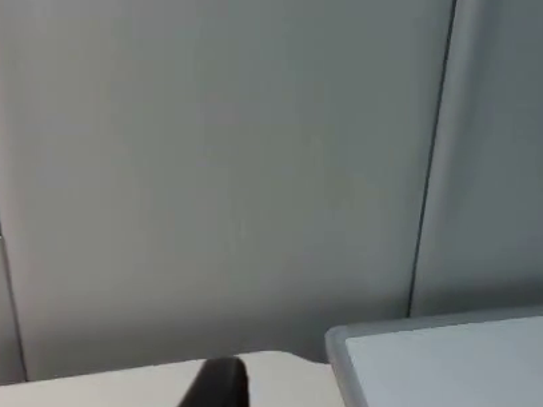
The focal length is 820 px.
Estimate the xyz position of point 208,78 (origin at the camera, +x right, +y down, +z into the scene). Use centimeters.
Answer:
(-5.3, -10.6, 68.7)

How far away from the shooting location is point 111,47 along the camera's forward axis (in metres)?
0.66

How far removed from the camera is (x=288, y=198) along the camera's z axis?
2.531ft

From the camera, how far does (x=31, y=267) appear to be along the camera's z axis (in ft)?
2.51

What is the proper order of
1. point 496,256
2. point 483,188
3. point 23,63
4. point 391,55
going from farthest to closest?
point 496,256, point 483,188, point 391,55, point 23,63

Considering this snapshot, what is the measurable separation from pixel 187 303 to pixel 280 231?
0.12 m

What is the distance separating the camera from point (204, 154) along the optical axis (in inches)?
28.68

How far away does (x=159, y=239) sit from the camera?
774mm

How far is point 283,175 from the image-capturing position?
0.76 m

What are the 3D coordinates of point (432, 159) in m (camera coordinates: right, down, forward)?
(0.154, -0.042, 0.775)

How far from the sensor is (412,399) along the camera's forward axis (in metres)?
0.75

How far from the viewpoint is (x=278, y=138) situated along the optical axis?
2.402 ft

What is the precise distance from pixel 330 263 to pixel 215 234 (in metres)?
0.12

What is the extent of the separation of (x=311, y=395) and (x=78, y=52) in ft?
1.22

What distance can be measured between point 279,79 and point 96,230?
22.0 cm

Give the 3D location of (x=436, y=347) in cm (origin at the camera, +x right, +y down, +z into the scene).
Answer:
(16.4, 14.2, 81.2)

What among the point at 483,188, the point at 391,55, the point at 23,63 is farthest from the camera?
the point at 483,188

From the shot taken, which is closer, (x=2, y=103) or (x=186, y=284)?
(x=2, y=103)

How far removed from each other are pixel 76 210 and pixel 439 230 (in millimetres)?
356

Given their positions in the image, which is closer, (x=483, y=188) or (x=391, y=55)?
(x=391, y=55)

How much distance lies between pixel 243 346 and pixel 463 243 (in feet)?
0.83

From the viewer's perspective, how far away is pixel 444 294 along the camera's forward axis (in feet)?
2.87

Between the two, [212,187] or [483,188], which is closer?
[212,187]
